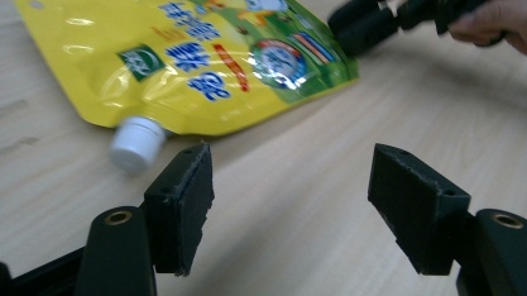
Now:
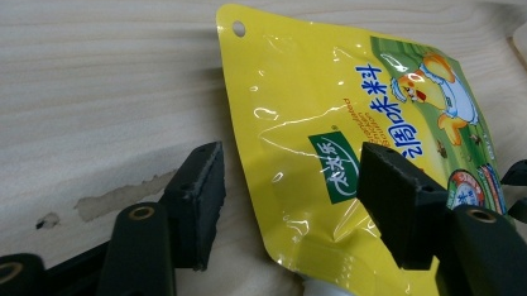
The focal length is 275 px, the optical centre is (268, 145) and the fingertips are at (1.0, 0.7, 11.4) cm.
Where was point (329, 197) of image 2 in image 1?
[133, 80]
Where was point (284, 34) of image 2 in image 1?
[81, 0]
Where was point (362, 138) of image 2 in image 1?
[163, 42]
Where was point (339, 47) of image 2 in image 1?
out of view
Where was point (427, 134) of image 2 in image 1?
[225, 24]
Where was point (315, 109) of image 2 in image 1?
[122, 38]
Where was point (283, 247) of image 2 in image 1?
[99, 114]
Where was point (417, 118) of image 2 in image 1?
[215, 18]
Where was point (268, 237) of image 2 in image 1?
[84, 110]
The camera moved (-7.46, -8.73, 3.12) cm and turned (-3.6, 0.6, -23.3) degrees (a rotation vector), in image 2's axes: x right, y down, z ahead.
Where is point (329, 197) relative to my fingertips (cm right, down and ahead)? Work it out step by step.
Match in image 1: (133, 80)
Lens distortion: small
With the camera's turn undone = (133, 80) rotated by (3.6, -0.6, 23.3) degrees = (168, 11)
Disparity in y = 11 - 197 = -186 px
Pixels from centre = 11 - 145 = -134 px
Depth = (focal length * move down - pixels from centre * move ahead) / disparity = (275 * (-8.73) - (-134) * 3.12) / (-186) = (-2400.75 - (-418.08)) / (-186) = -1982.67 / (-186) = 10.7 cm
Right of the camera = (x - centre x) * depth / focal length = (329 - 268) * 10.7 / 275 = 2.4 cm
Down from the camera = (y - centre y) * depth / focal length = (197 - 145) * 10.7 / 275 = 2.0 cm
Offset = (right, down, depth) - fingertips = (2.4, 2.0, 10.7) - (1.0, 0.7, 11.4) = (1.4, 1.3, -0.7) cm
Would the fingertips close on that exact spot? yes
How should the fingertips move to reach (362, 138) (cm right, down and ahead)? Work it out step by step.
Match in image 1: (163, 42)
Lens distortion: small
With the camera's turn undone = (163, 42) rotated by (3.6, -0.6, 23.3) degrees = (211, -13)
Disparity in x = 211 - 362 = -151 px
Pixels from centre = 211 - 268 = -57 px
Depth = (focal length * move right - pixels from centre * move ahead) / disparity = (275 * (-7.46) - (-57) * 3.12) / (-151) = (-2051.5 - (-177.84)) / (-151) = -1873.66 / (-151) = 12.4 cm
Right of the camera = (x - centre x) * depth / focal length = (362 - 268) * 12.4 / 275 = 4.2 cm
Down from the camera = (y - centre y) * depth / focal length = (138 - 145) * 12.4 / 275 = -0.3 cm
Offset = (right, down, depth) - fingertips = (4.2, -0.3, 12.4) - (1.0, 0.7, 11.4) = (3.2, -1.0, 1.0) cm
Would the fingertips close on that exact spot? maybe
